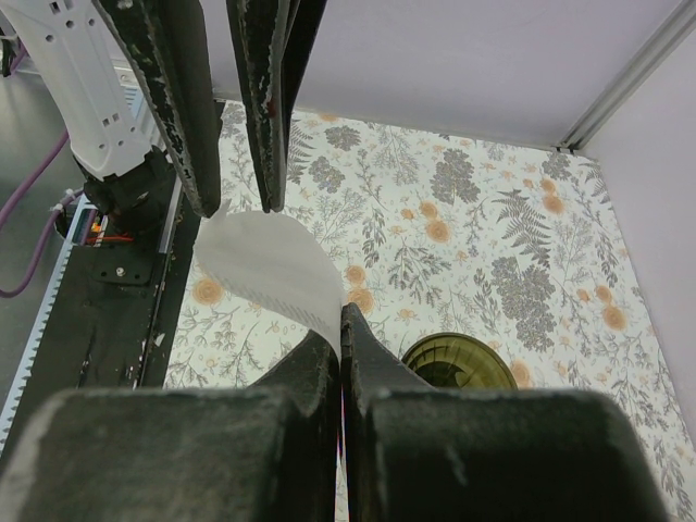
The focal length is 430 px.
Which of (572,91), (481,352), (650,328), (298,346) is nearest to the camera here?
(298,346)

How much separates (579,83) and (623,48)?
79 mm

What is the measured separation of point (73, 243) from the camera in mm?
554

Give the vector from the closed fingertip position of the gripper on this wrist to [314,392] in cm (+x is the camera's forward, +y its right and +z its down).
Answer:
(-7.4, -0.3, 0.5)

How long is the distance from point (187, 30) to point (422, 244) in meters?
0.581

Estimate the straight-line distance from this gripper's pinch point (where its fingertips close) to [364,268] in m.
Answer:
0.470

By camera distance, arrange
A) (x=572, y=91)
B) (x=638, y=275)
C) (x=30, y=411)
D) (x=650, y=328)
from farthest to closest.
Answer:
1. (x=572, y=91)
2. (x=638, y=275)
3. (x=650, y=328)
4. (x=30, y=411)

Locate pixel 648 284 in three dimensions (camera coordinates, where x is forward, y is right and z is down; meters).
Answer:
(0.684, 0.490, 0.035)

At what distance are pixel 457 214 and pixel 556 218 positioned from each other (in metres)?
0.186

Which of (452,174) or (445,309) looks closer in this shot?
(445,309)

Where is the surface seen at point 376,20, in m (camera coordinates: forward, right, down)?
(0.655, 0.047, -0.375)

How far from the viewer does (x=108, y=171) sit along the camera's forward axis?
0.432 meters

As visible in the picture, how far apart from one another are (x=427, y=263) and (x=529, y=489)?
623 millimetres

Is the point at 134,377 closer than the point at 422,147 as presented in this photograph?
Yes

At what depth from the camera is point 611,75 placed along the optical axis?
742 mm

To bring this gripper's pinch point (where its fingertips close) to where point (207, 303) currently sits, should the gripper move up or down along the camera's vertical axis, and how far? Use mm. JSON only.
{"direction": "down", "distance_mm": 36}

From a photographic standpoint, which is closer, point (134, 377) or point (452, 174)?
point (134, 377)

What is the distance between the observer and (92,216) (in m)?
0.578

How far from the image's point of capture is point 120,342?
50.6 centimetres

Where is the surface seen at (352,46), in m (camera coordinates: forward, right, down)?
(0.694, 0.011, -0.354)

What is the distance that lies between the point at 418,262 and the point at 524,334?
185 millimetres

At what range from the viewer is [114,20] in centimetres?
8.3

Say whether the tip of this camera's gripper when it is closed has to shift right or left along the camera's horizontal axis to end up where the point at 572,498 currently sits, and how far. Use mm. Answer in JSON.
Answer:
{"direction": "right", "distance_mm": 18}

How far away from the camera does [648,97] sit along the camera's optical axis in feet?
2.335

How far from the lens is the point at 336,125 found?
2.433ft

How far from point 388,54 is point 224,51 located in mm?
274

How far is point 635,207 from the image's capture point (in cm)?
72.4
